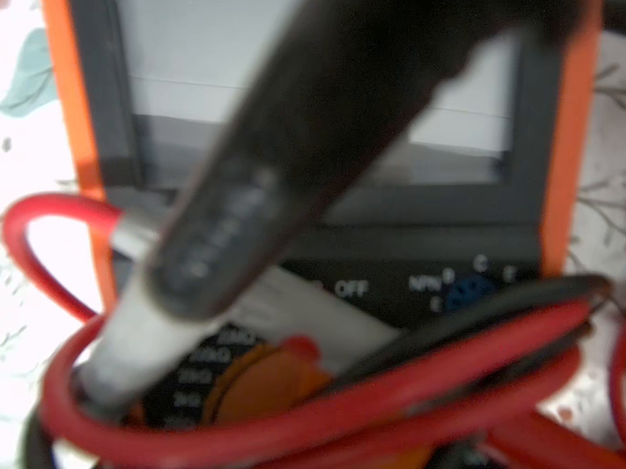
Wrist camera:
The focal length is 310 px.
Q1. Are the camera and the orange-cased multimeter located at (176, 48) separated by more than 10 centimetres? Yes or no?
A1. no

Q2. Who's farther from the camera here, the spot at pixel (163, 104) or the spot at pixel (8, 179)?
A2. the spot at pixel (8, 179)

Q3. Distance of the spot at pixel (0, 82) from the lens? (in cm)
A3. ~10.8 centimetres

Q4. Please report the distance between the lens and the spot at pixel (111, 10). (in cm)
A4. ~7.1 centimetres

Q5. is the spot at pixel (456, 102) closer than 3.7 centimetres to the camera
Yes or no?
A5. no

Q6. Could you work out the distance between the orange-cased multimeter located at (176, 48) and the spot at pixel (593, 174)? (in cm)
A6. ~12.0 centimetres

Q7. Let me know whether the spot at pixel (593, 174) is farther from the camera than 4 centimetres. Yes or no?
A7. yes

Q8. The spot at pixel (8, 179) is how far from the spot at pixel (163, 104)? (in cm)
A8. ~8.2 centimetres

